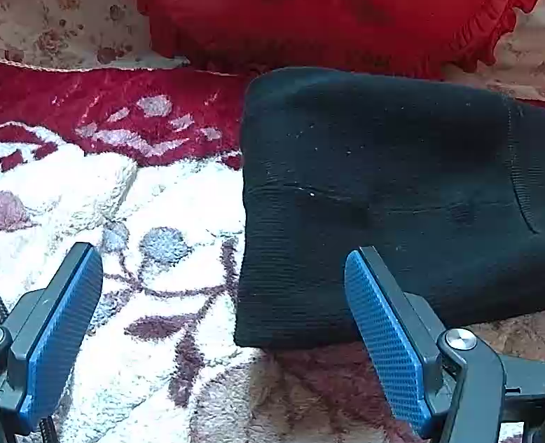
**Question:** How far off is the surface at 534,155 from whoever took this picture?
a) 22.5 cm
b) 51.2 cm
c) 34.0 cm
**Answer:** a) 22.5 cm

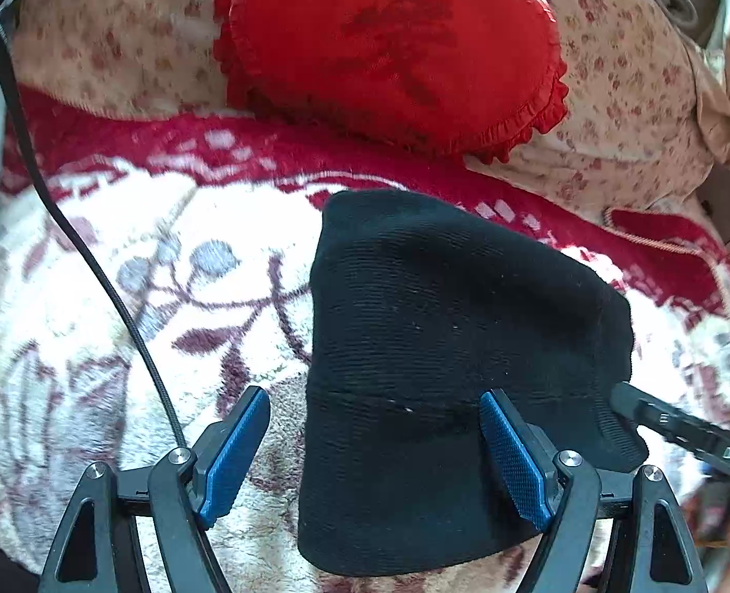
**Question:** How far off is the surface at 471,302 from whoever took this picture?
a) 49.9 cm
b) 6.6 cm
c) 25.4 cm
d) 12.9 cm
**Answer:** d) 12.9 cm

